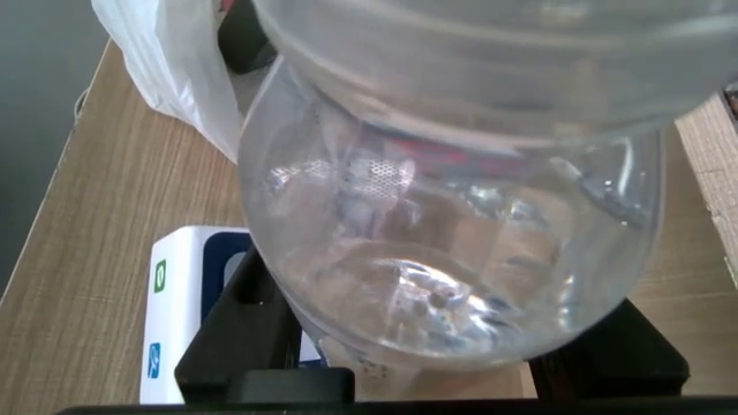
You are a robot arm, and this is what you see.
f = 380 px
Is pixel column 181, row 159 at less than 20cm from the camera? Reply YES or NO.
NO.
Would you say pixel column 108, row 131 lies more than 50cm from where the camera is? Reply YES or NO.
NO.
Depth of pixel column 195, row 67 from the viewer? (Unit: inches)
10.4in.
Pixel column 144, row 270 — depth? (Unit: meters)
0.252m.
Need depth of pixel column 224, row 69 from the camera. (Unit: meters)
0.303m.
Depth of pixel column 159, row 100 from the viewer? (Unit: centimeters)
28.1cm.
